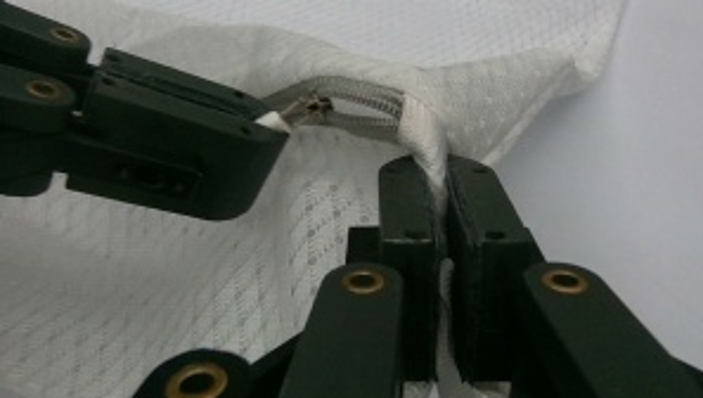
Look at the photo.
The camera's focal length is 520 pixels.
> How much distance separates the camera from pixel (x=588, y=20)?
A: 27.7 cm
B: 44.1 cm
A
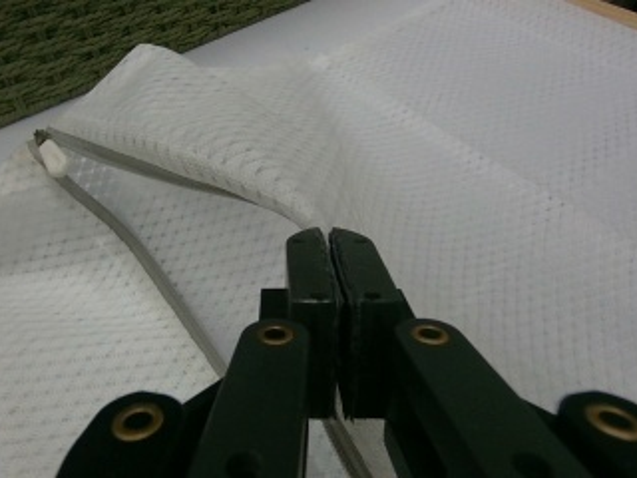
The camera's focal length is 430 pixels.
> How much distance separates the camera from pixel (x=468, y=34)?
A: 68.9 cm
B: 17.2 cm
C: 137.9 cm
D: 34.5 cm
D
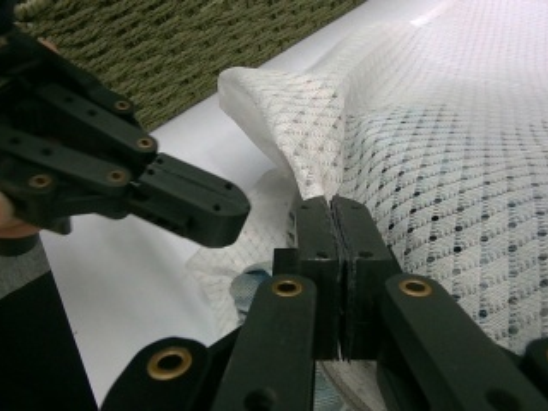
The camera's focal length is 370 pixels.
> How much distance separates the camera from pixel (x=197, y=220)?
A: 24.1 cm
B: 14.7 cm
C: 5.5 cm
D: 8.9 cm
B
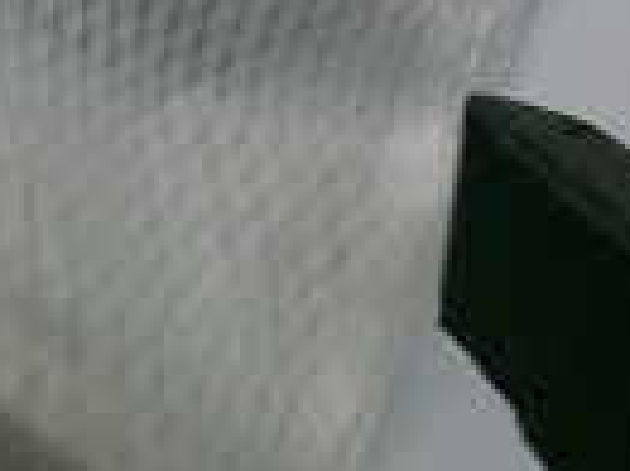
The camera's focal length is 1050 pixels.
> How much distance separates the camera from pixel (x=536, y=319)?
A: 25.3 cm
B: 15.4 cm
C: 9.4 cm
C
